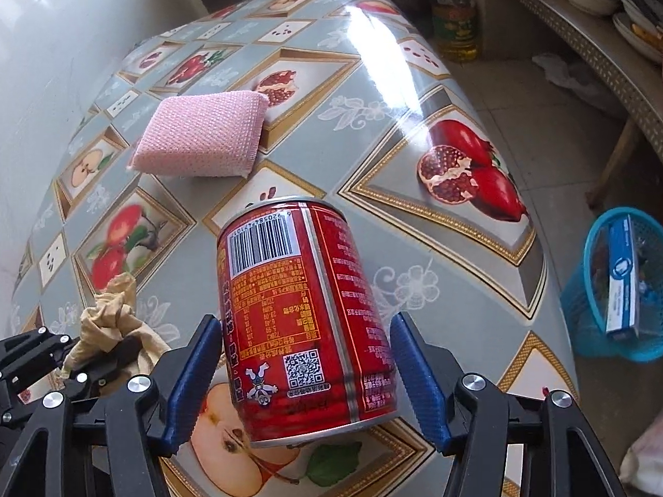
<question>I need the width of the red can at (310, 365).
A) 0.184 m B) 0.097 m C) 0.051 m D) 0.349 m</question>
<answer>C</answer>
<question>Where along the depth axis is the red can at (310, 365), counting from the camera?
A) 0.084 m B) 0.054 m</question>
<answer>A</answer>
<question>What distance separates the pink sponge at (209, 134) from the camera?
A) 0.345 m B) 0.219 m C) 0.543 m</question>
<answer>B</answer>
